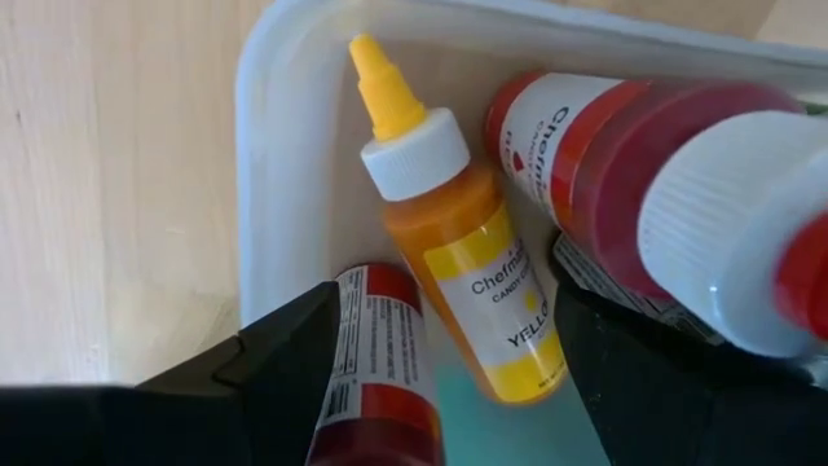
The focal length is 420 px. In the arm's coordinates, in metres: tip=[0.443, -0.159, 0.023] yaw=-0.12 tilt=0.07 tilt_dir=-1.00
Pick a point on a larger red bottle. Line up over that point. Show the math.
Larger red bottle: pixel (621, 130)
Spot straight below the gripper: (453, 301)
Error right in the picture ≈ 0.021 m
Error up in the picture ≈ 0.049 m
Picture right, in the arm's axes = (cos(yaw), sin(yaw)) = (cos(-0.12), sin(-0.12)) = (0.993, -0.120)
Picture up, in the arm's axes = (-sin(yaw), cos(yaw)) = (0.120, 0.993)
Move = error right × picture right + error up × picture up = 0.021 × (0.993, -0.120) + 0.049 × (0.120, 0.993) = (0.027, 0.046) m
Target = tip + move = (0.443, -0.159) + (0.027, 0.046) = (0.470, -0.113) m
Length of the move = √(0.027² + 0.046²) = 0.053 m
Lined up already (within 0.02 m)? 0.053 ≥ 0.02, so no
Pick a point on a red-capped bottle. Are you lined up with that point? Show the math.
Red-capped bottle: pixel (375, 350)
Spot straight below the gripper: (453, 301)
Error right in the picture ≈ -0.020 m
Error up in the picture ≈ -0.009 m
Picture right, in the arm's axes = (cos(yaw), sin(yaw)) = (cos(-0.12), sin(-0.12)) = (0.993, -0.120)
Picture up, in the arm's axes = (-sin(yaw), cos(yaw)) = (0.120, 0.993)
Move = error right × picture right + error up × picture up = -0.020 × (0.993, -0.120) + (-0.009) × (0.120, 0.993) = (-0.021, -0.007) m
Target = tip + move = (0.443, -0.159) + (-0.021, -0.007) = (0.422, -0.166) m
Length of the move = √((-0.021)² + (-0.007)²) = 0.022 m
Lined up (within 0.02 m)? 0.022 ≥ 0.02, so no
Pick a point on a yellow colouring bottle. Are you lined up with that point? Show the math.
Yellow colouring bottle: pixel (472, 264)
Spot straight below the gripper: (453, 301)
Error right in the picture ≈ 0.005 m
Error up in the picture ≈ 0.011 m
Picture right, in the arm's axes = (cos(yaw), sin(yaw)) = (cos(-0.12), sin(-0.12)) = (0.993, -0.120)
Picture up, in the arm's axes = (-sin(yaw), cos(yaw)) = (0.120, 0.993)
Move = error right × picture right + error up × picture up = 0.005 × (0.993, -0.120) + 0.011 × (0.120, 0.993) = (0.006, 0.010) m
Target = tip + move = (0.443, -0.159) + (0.006, 0.010) = (0.449, -0.149) m
Length of the move = √(0.006² + 0.010²) = 0.012 m
Lined up (within 0.02 m)? 0.012 < 0.02, so yes
